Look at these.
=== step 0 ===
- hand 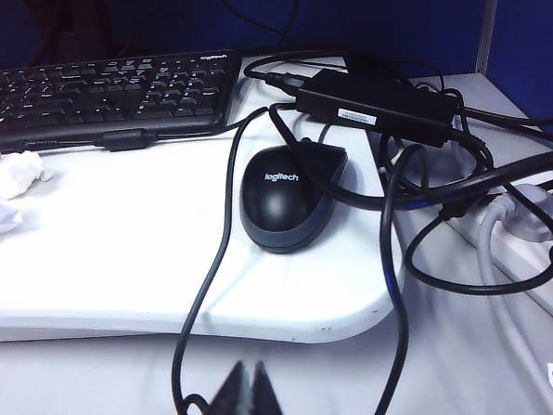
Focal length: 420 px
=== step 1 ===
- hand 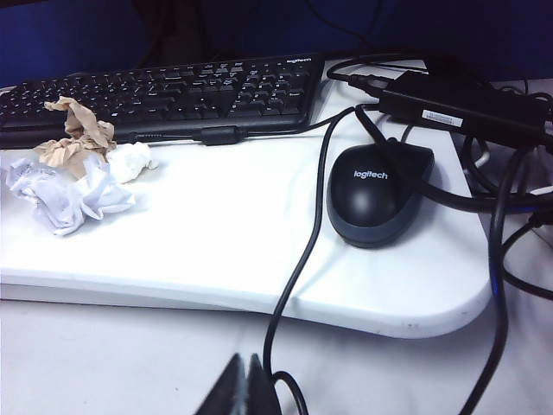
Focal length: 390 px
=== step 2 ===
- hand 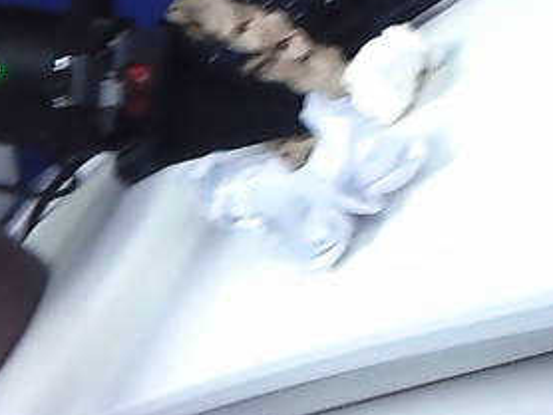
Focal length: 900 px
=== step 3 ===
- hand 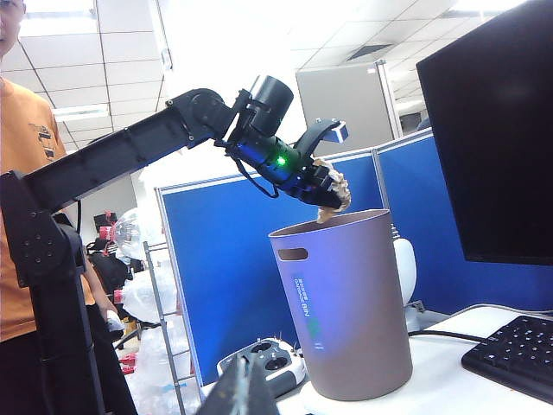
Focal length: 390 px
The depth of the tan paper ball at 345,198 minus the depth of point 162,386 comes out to -46 inches.
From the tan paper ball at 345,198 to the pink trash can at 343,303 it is 6 inches.
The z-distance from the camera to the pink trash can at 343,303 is 22 inches.
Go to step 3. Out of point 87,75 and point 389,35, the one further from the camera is point 389,35.
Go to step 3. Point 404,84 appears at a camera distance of 211 inches.
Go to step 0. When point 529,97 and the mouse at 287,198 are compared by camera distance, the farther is point 529,97.
